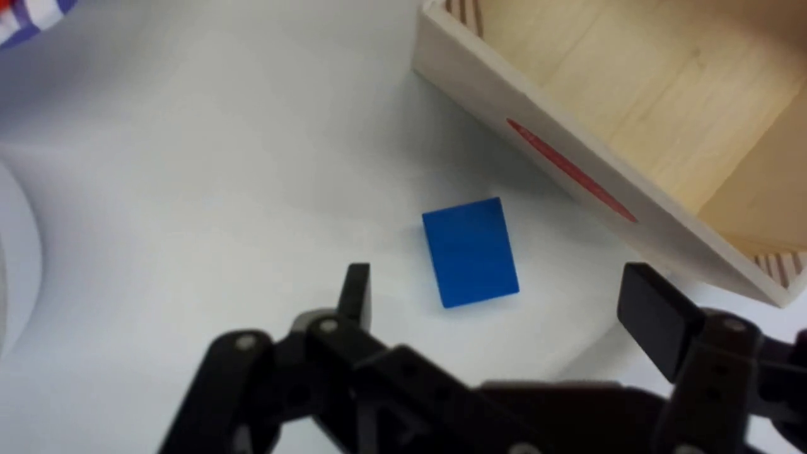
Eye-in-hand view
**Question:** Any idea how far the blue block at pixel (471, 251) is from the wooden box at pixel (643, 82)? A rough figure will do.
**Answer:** 10 centimeters

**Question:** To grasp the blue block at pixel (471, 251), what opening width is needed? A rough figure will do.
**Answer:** 3 centimeters

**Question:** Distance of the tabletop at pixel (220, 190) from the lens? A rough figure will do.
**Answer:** 18 centimeters

